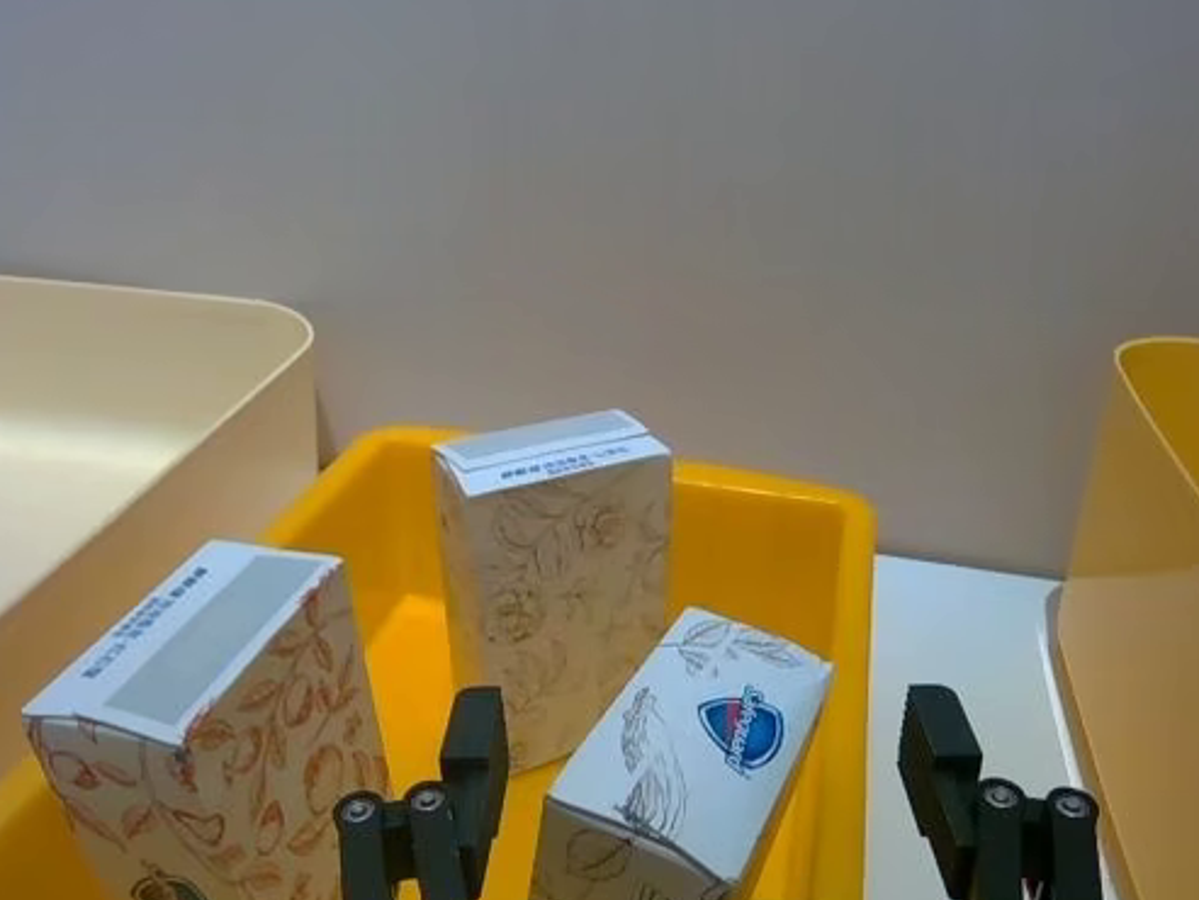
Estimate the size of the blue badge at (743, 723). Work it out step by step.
Real size ≈ 1.4 cm
Edge pixels: (732, 699), (764, 765)
Size in pixels = √((764 - 732)² + (765 - 699)²) = 73 px
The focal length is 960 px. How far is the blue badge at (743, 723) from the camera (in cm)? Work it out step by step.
Distance from the camera = focal length × real size / size in pixels = 960 × 1.4 / 73 = 18.4 cm
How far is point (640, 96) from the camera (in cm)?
34.7
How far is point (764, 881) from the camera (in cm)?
26.3
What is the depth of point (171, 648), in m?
0.187
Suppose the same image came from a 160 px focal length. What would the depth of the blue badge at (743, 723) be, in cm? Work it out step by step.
Distance from the camera = focal length × real size / size in pixels = 160 × 1.4 / 73 = 3.1 cm
